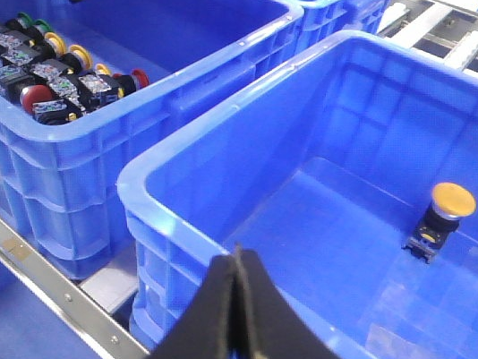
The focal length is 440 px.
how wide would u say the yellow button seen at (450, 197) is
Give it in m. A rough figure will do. 0.04m
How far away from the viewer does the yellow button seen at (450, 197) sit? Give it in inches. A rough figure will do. 16in
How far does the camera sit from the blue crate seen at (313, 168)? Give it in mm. 524mm
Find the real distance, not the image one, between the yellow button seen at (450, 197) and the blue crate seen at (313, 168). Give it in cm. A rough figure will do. 16cm
